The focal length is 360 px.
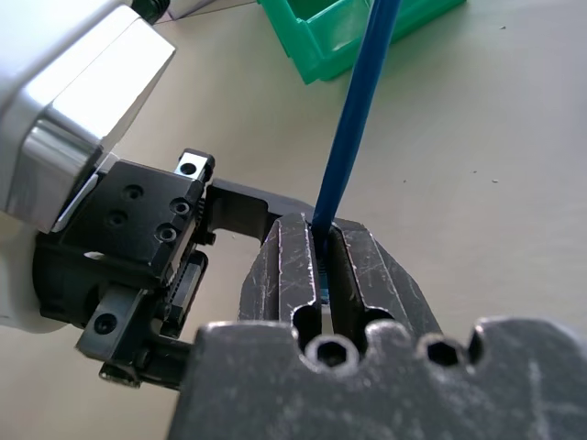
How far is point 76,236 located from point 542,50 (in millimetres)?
220

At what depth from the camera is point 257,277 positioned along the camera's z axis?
0.073 m

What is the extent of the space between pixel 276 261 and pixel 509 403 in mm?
47

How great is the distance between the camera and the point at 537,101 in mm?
166

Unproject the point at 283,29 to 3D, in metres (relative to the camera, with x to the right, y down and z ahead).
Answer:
(-0.003, -0.101, 0.191)

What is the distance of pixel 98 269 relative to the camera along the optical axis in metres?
0.100

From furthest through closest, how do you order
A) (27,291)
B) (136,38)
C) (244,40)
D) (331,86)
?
(244,40), (331,86), (27,291), (136,38)

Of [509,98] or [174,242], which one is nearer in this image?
[174,242]

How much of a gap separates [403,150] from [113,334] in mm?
153

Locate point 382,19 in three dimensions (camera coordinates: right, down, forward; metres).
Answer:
(0.018, -0.038, 0.069)

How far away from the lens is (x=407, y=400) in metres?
0.040

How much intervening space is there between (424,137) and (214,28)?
245mm

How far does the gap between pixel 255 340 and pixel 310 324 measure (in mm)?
18

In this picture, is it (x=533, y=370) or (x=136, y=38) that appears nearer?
(x=533, y=370)

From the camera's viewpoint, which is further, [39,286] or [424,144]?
[424,144]

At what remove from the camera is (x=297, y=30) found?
0.611 ft

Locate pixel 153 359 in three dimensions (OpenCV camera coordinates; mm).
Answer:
(-39, 41, 104)

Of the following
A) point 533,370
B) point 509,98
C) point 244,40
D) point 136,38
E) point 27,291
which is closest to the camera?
point 533,370

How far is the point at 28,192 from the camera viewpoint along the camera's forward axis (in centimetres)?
6.2

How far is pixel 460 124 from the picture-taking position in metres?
0.178

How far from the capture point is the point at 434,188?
16.9cm

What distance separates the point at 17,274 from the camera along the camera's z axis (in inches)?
3.80

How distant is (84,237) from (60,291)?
19 mm
